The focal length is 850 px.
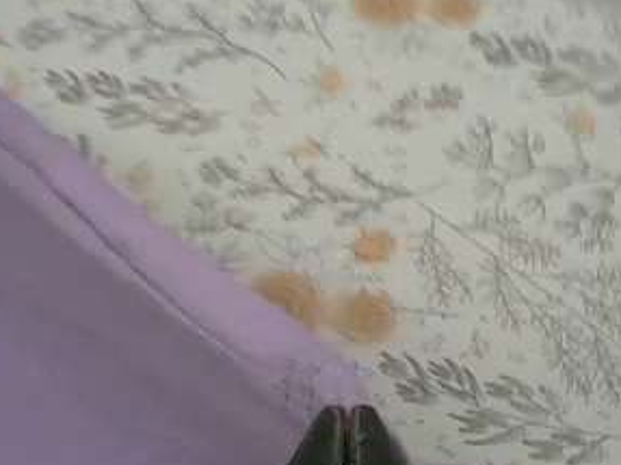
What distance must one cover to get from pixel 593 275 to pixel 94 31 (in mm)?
312

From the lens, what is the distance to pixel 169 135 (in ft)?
1.53

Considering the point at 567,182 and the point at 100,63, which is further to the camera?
the point at 100,63

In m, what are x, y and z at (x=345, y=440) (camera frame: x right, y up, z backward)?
(0.005, -0.031, -0.124)

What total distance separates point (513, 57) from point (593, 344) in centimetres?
17.5

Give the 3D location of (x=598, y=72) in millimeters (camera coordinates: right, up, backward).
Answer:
(158, 87, -468)

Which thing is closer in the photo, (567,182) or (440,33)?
(567,182)

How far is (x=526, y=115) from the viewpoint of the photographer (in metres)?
0.46

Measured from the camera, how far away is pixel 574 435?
0.37 m

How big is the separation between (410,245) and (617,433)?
5.23 inches

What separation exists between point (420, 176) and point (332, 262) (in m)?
0.07

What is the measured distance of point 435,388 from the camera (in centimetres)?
38.3

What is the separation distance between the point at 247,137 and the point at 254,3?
0.10 metres

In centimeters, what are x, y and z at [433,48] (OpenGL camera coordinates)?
(7.0, 10.2, -48.5)

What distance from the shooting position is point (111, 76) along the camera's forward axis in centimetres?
49.1

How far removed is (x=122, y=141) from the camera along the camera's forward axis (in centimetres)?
46.7

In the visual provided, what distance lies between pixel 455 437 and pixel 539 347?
0.197ft

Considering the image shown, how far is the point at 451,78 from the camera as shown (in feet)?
1.55

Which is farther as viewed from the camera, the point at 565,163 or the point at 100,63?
the point at 100,63

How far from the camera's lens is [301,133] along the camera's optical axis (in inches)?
18.17

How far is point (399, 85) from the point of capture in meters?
0.47
